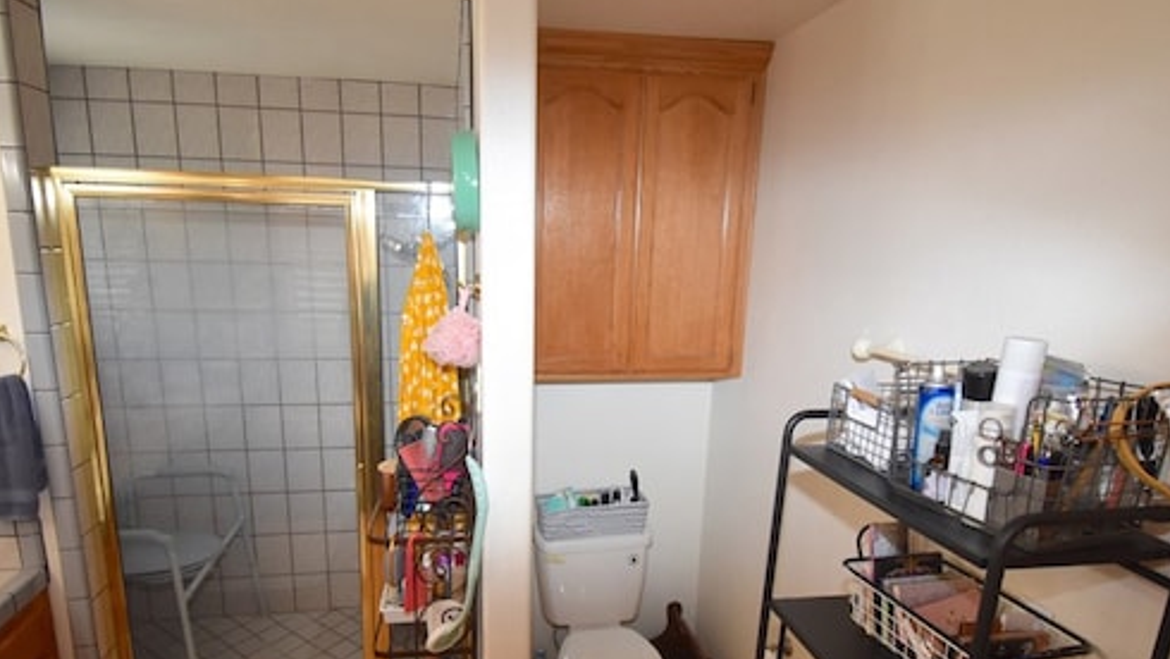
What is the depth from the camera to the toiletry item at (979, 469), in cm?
85.0
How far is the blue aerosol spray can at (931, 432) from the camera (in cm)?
93.7
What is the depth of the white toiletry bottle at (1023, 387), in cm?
84.9
